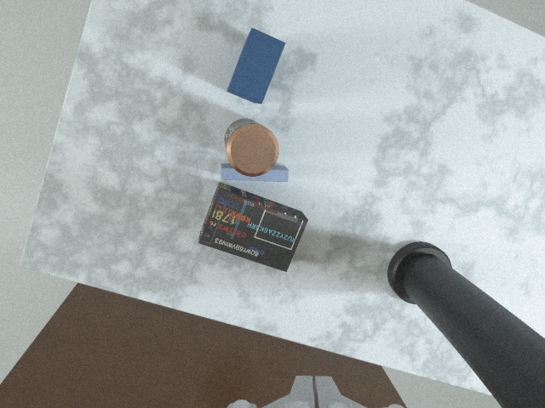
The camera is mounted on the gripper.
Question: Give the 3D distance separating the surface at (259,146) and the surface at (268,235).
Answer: approximately 15.1 cm

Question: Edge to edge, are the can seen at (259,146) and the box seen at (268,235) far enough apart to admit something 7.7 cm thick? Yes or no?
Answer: no

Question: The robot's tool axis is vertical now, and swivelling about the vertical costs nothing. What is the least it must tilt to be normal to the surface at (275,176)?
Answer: approximately 1°

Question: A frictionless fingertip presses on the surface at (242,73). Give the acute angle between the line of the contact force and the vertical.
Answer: approximately 0°

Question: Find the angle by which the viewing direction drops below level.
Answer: approximately 75°

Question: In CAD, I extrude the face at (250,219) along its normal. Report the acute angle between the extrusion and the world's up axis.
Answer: approximately 0°

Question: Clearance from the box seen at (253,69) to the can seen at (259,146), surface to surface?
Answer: approximately 2.0 cm

